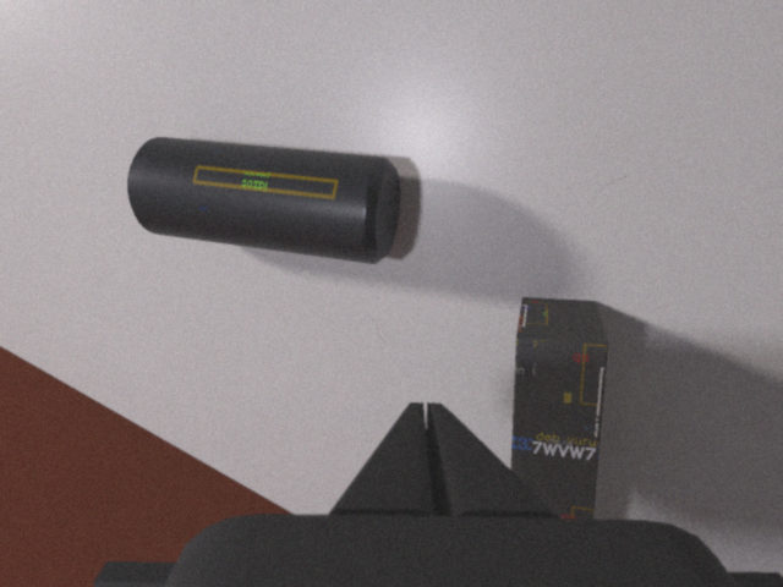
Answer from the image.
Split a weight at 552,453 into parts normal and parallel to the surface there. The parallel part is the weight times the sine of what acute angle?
0 deg
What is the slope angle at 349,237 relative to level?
23 deg
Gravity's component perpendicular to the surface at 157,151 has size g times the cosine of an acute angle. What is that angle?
50 deg
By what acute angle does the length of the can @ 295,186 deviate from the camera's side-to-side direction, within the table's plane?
5 deg
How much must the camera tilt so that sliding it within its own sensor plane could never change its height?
21 deg
